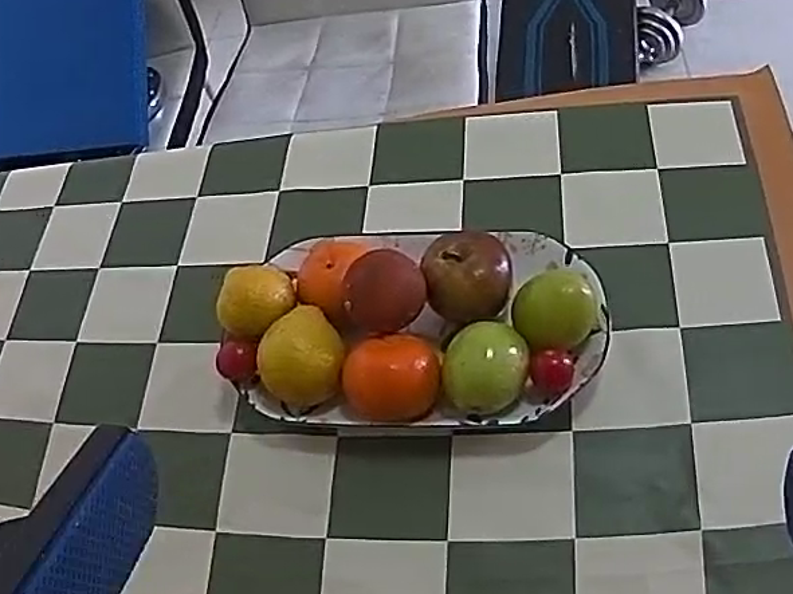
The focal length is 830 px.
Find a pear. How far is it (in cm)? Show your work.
Position in the image: (301, 351)
Edges: (272, 323), (332, 397)
Size in the image = √((332 − 272)² + (397 − 323)²) = 95 px
True size ≈ 6.2 cm
Depth = focal length × true size ÷ size in the image = 830 × 6.2 ÷ 95 = 54.2 cm
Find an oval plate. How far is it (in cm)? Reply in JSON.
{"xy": [592, 355], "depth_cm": 53.2}
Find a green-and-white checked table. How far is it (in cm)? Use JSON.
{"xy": [448, 583], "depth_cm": 46.8}
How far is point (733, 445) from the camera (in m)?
0.500
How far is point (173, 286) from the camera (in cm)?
64.4
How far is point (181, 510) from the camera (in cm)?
51.8
